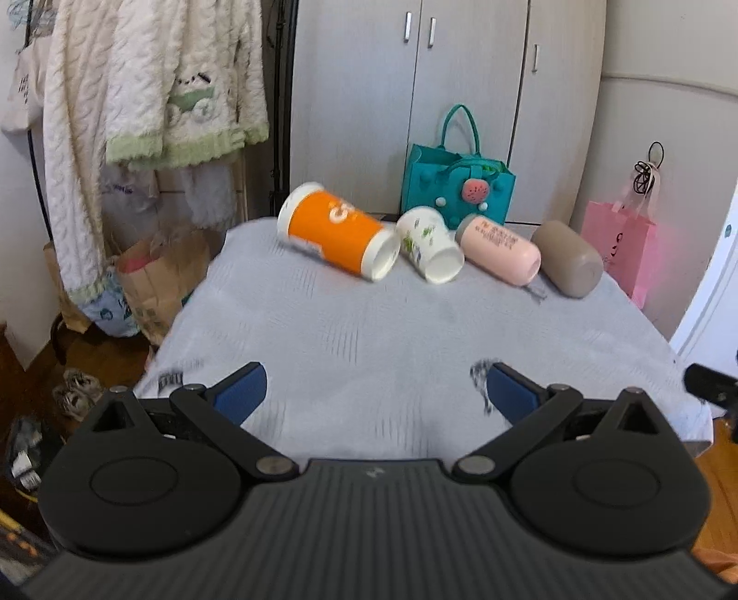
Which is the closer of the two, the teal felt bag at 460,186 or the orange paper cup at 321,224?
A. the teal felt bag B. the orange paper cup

B.

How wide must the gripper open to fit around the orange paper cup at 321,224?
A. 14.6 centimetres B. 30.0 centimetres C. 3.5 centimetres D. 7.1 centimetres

D.

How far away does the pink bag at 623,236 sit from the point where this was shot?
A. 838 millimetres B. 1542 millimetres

A.

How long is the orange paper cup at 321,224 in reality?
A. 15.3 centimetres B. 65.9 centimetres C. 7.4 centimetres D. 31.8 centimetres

A.

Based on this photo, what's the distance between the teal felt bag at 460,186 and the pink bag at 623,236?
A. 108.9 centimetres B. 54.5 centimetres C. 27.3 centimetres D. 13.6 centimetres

B.

